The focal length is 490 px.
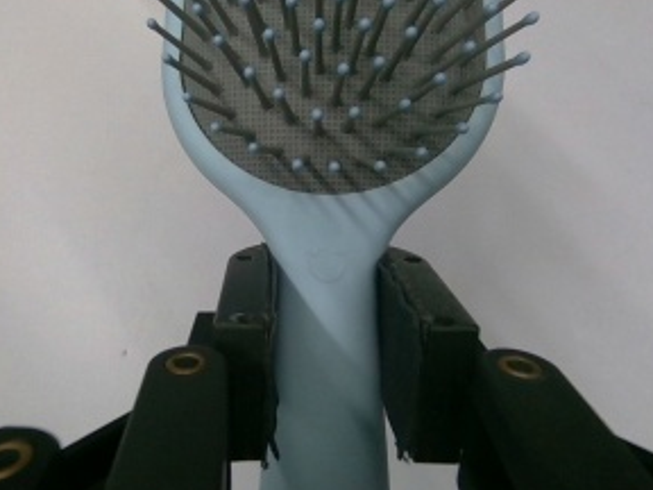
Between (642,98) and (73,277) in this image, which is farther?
(642,98)

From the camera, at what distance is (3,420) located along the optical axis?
0.611 ft

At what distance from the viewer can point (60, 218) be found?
0.698 ft

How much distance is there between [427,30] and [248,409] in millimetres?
77

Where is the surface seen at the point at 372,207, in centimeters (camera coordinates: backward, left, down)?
(-9.8, -0.9, -0.7)

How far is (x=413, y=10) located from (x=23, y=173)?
0.659ft

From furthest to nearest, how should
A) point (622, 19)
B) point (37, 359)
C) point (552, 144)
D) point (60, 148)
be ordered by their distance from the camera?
point (622, 19) > point (552, 144) > point (60, 148) > point (37, 359)

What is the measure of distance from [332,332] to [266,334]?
0.066ft

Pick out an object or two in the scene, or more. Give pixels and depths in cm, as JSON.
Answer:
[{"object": "light-blue hairbrush", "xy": [323, 316], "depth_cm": 9.2}]

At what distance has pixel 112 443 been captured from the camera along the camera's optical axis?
0.063 m

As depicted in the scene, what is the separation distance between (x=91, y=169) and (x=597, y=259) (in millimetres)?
233

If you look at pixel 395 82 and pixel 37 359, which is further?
pixel 37 359

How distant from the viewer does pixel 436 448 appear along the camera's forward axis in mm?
76

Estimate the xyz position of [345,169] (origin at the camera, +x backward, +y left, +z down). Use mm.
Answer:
(-98, -3, -15)

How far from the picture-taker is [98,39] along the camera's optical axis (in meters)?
0.242

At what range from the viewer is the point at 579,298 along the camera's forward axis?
8.84 inches

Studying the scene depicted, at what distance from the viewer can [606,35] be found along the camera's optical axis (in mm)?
272

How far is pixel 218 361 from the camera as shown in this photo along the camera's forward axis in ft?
0.227
